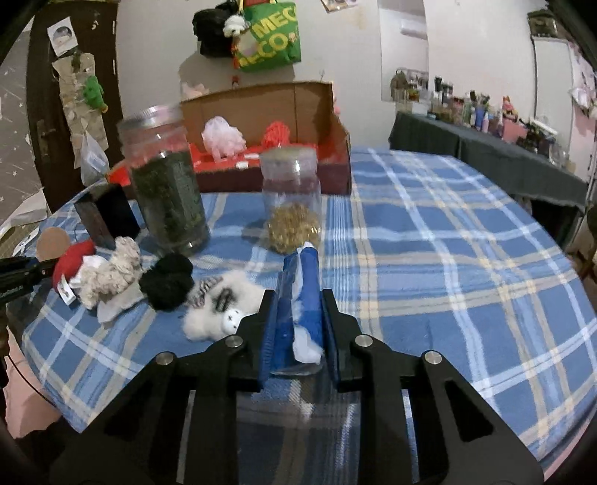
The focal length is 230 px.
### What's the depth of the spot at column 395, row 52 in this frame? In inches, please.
around 34.7 inches

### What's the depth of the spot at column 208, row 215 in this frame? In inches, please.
around 9.5 inches

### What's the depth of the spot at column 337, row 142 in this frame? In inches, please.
around 12.6 inches

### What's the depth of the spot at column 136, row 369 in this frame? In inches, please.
around 3.9 inches

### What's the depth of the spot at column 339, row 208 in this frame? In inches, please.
around 9.4 inches

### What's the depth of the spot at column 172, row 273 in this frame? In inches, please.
around 5.4 inches

